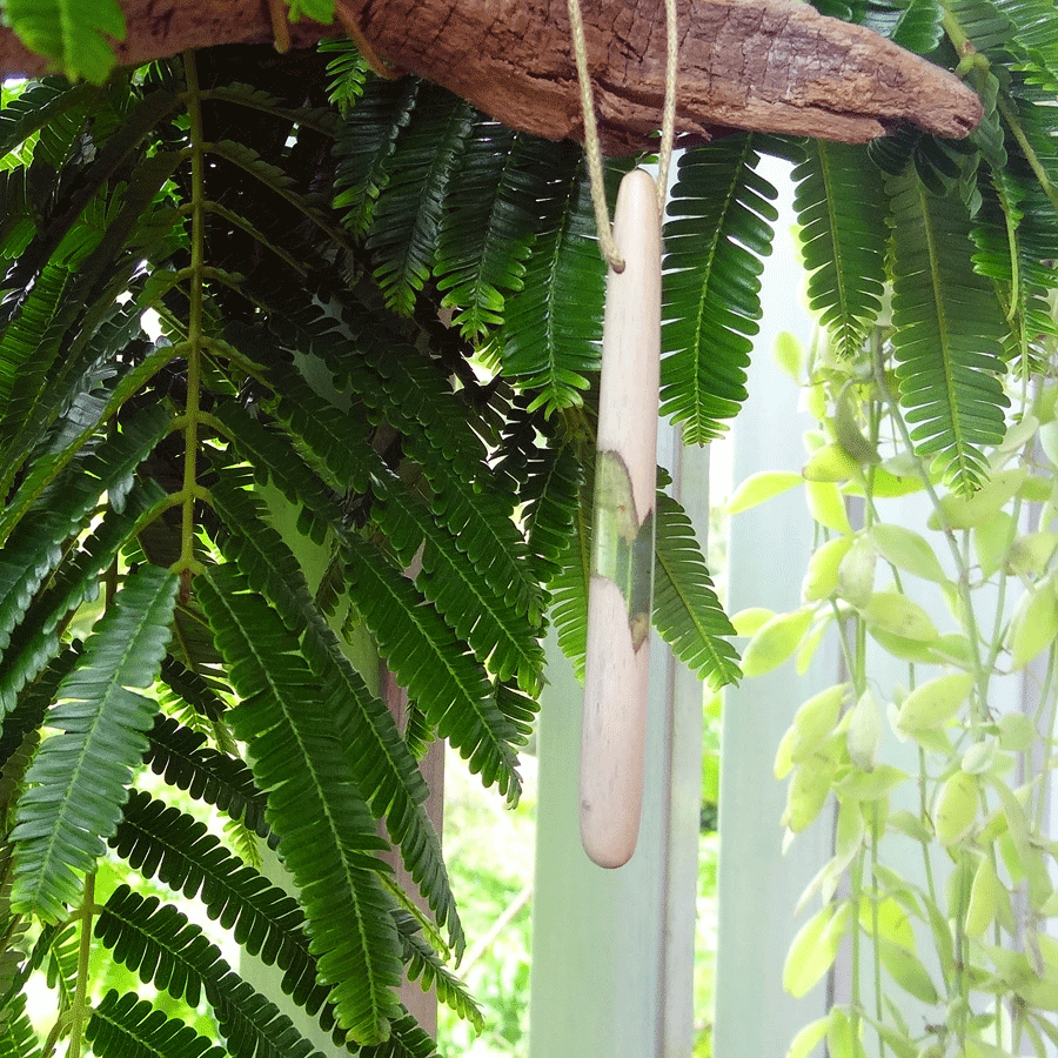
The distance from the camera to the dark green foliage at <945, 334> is 211mm.
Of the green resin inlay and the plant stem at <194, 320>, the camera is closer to the green resin inlay.
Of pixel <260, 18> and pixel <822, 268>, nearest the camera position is pixel <260, 18>.
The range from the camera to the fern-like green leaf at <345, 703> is 189mm.
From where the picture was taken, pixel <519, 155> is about 206mm away.
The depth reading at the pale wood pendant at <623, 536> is 171mm.
